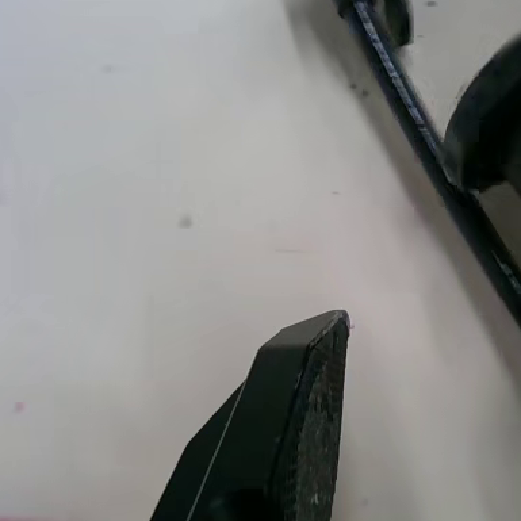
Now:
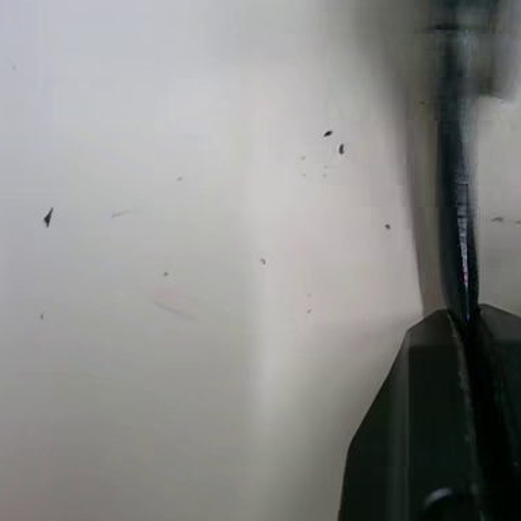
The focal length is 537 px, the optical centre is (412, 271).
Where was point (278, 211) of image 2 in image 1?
[323, 165]
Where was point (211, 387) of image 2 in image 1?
[315, 300]
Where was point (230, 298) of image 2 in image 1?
[310, 236]
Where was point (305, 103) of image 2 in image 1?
[319, 84]
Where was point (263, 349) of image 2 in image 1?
[342, 263]
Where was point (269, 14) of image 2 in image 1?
[277, 34]
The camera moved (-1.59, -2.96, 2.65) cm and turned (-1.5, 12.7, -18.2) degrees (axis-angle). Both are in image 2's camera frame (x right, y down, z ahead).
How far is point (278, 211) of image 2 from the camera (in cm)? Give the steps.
In image 1: (323, 165)
Lens distortion: small
With the camera's turn undone = (323, 165) rotated by (1.5, -12.7, 18.2) degrees = (239, 101)
Parallax in y = 101 - 211 = -110 px
Pixels from centre = 101 - 271 = -170 px
Depth = (focal length × move down - pixels from centre × move ahead) / parallax = (537 × (-2.96) - (-170) × 2.65) / (-110) = (-1589.52 - (-450.5)) / (-110) = -1139.02 / (-110) = 10.4 cm
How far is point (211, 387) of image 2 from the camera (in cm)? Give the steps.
In image 1: (315, 300)
Lens distortion: small
With the camera's turn undone = (315, 300) rotated by (1.5, -12.7, 18.2) degrees = (185, 234)
Parallax in y = 234 - 387 = -153 px
Pixels from centre = 234 - 271 = -37 px
Depth = (focal length × move down - pixels from centre × move ahead) / parallax = (537 × (-2.96) - (-37) × 2.65) / (-153) = (-1589.52 - (-98.05)) / (-153) = -1491.47 / (-153) = 9.7 cm
